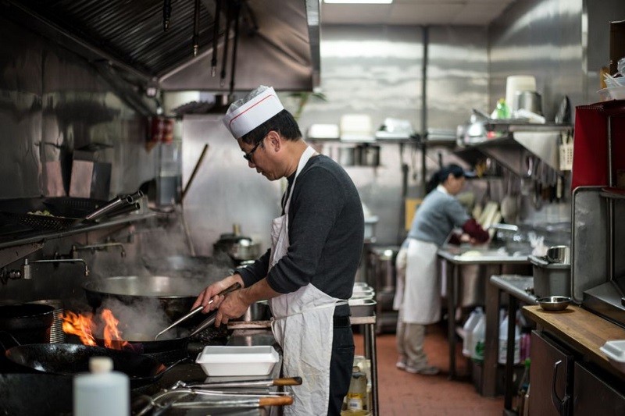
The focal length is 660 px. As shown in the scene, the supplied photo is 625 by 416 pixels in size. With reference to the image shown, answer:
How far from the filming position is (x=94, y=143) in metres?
4.09

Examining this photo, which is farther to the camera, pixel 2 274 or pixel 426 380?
pixel 426 380

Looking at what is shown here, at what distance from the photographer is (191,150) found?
559 cm

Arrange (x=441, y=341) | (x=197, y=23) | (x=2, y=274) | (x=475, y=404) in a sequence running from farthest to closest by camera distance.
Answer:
(x=441, y=341), (x=475, y=404), (x=197, y=23), (x=2, y=274)

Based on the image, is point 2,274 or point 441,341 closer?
point 2,274

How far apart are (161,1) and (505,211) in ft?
14.4

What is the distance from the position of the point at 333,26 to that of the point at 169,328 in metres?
5.95

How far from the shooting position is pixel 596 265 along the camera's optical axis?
3352mm

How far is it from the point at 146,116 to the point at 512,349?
3426 millimetres

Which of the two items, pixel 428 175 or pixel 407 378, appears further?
pixel 428 175

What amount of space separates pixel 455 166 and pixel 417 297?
1.22m

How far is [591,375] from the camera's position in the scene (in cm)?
268

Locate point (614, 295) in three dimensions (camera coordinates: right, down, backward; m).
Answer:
(1.45, 0.42, -3.18)

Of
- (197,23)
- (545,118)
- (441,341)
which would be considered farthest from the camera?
(441,341)

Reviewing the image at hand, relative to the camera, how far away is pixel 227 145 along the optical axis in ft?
18.4

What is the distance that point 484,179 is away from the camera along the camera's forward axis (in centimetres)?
727

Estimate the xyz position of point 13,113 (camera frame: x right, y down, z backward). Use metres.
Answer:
(-1.33, -0.42, -2.94)

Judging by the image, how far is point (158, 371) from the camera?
6.64ft

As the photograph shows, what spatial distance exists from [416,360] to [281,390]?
3819 mm

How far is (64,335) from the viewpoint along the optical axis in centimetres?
244

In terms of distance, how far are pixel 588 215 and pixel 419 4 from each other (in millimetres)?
4245

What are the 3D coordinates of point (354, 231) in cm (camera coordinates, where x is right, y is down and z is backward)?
(16, 9, -257)

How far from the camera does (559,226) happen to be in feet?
18.1
